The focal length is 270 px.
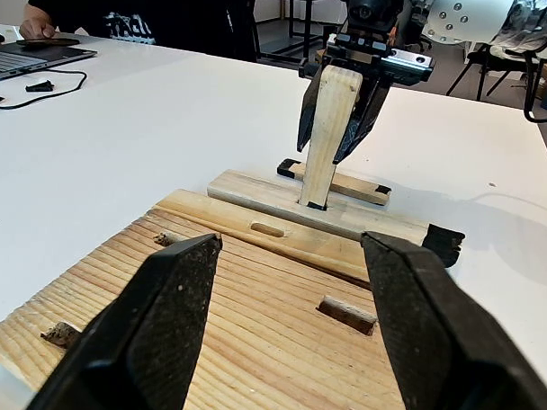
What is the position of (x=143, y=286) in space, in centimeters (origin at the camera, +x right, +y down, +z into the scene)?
(-3.0, 1.9, 6.2)

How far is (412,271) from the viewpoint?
6.4cm

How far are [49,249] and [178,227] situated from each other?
0.393 ft

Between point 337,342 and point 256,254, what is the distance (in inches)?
3.31

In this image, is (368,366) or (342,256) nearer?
(368,366)

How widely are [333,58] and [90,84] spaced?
55.6cm

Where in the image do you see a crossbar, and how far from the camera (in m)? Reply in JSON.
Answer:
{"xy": [328, 133], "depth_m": 0.212}

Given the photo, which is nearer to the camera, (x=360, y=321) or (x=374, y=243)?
(x=374, y=243)

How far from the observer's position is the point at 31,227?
259 millimetres

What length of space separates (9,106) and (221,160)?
39.7 centimetres

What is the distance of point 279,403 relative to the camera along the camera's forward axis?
12.8 centimetres

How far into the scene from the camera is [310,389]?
133 mm

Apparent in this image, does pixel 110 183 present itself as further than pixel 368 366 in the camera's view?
Yes

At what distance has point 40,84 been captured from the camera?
534 millimetres

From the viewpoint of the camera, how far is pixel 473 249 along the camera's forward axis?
0.782 feet

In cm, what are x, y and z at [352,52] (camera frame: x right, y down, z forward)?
(5.9, -11.4, 21.1)

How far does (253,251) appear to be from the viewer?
0.208 m

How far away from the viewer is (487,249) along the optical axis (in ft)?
0.783
